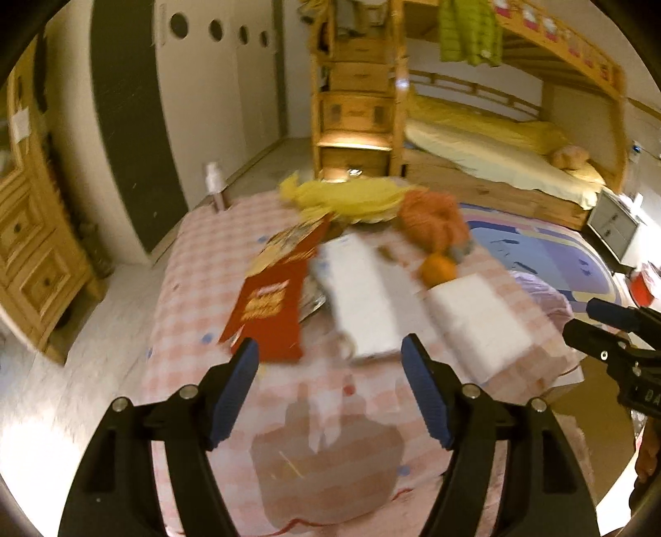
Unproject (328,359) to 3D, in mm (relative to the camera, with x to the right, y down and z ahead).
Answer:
(-1, 68, 208)

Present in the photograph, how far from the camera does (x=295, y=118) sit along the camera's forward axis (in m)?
2.306

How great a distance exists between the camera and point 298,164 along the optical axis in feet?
5.761

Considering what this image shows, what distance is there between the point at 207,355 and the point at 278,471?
12.3cm

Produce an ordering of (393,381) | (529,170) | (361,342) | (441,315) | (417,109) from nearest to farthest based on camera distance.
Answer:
1. (361,342)
2. (393,381)
3. (441,315)
4. (529,170)
5. (417,109)

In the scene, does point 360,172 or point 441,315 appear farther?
point 360,172

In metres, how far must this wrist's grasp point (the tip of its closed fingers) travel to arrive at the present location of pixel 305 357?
0.088

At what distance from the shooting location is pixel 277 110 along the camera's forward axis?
1995mm

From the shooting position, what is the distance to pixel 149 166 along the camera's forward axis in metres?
0.814

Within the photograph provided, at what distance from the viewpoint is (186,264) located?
1.008ft

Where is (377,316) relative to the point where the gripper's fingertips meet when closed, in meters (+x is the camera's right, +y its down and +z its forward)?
(0.035, -0.008, 0.050)

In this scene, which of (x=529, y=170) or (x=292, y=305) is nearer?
(x=292, y=305)

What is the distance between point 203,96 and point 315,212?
131.9cm

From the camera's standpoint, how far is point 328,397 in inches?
7.20

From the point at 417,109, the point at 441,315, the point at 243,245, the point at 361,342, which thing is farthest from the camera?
the point at 417,109

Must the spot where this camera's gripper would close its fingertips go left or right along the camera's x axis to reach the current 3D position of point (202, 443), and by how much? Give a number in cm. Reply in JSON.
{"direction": "left", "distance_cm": 3.5}

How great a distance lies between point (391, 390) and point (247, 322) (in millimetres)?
130

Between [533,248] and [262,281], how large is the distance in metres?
1.380

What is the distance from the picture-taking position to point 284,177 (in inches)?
62.27

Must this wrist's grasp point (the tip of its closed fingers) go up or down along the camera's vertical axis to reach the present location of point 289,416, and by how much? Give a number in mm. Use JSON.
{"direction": "down", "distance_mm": 69}

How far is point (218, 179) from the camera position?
1.206 feet

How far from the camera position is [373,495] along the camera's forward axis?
0.395 feet

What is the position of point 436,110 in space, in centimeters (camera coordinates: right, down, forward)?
(92.1, -144.8, 169.6)

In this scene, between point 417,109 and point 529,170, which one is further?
point 417,109

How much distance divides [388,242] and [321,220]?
0.322ft

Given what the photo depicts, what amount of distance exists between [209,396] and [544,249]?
1534mm

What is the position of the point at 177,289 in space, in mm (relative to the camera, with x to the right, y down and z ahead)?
(-186, 13, 272)
